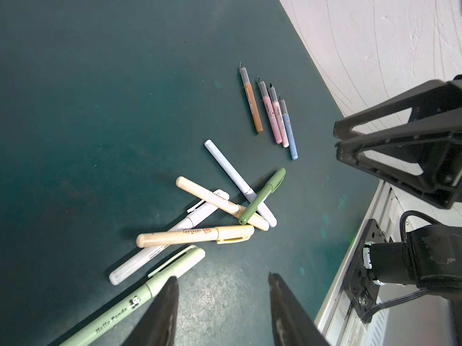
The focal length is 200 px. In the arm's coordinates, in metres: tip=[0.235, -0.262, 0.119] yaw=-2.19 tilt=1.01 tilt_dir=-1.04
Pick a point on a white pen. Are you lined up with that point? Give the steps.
White pen: pixel (203, 209)
Going straight down, the gripper lands at: (155, 280)
Gap right in the picture ~ 0.042 m
Gap up in the picture ~ 0.063 m
Picture right, in the arm's axes = (cos(yaw), sin(yaw)) = (cos(-2.19), sin(-2.19)) = (-0.580, -0.814)
Picture up, in the arm's axes = (-sin(yaw), cos(yaw)) = (0.814, -0.580)
Move = gap right * picture right + gap up * picture up = 0.042 * (-0.580, -0.814) + 0.063 * (0.814, -0.580) = (0.027, -0.071) m
New position = tip + move = (0.235, -0.262) + (0.027, -0.071) = (0.262, -0.333) m
Length of the move = sqrt(0.027**2 + (-0.071)**2) = 0.076 m
Lined up (within 0.02 m)? 0.076 >= 0.02, so no
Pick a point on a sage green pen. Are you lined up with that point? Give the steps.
Sage green pen: pixel (275, 180)
Going straight down, the gripper lands at: (155, 280)
Gap right in the picture ~ 0.154 m
Gap up in the picture ~ 0.115 m
Picture right, in the arm's axes = (cos(yaw), sin(yaw)) = (cos(-2.19), sin(-2.19)) = (-0.580, -0.814)
Picture up, in the arm's axes = (-sin(yaw), cos(yaw)) = (0.814, -0.580)
Move = gap right * picture right + gap up * picture up = 0.154 * (-0.580, -0.814) + 0.115 * (0.814, -0.580) = (0.004, -0.192) m
New position = tip + move = (0.235, -0.262) + (0.004, -0.192) = (0.239, -0.454) m
Length of the move = sqrt(0.004**2 + (-0.192)**2) = 0.192 m
Lined up (within 0.02 m)? 0.192 >= 0.02, so no
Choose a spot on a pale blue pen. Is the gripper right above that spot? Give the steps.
Pale blue pen: pixel (281, 101)
Going straight down, the gripper lands at: (155, 280)
Gap right in the picture ~ 0.200 m
Gap up in the picture ~ 0.275 m
Picture right, in the arm's axes = (cos(yaw), sin(yaw)) = (cos(-2.19), sin(-2.19)) = (-0.580, -0.814)
Picture up, in the arm's axes = (-sin(yaw), cos(yaw)) = (0.814, -0.580)
Move = gap right * picture right + gap up * picture up = 0.200 * (-0.580, -0.814) + 0.275 * (0.814, -0.580) = (0.108, -0.322) m
New position = tip + move = (0.235, -0.262) + (0.108, -0.322) = (0.343, -0.584) m
Length of the move = sqrt(0.108**2 + (-0.322)**2) = 0.340 m
Lined up (within 0.02 m)? 0.340 >= 0.02, so no
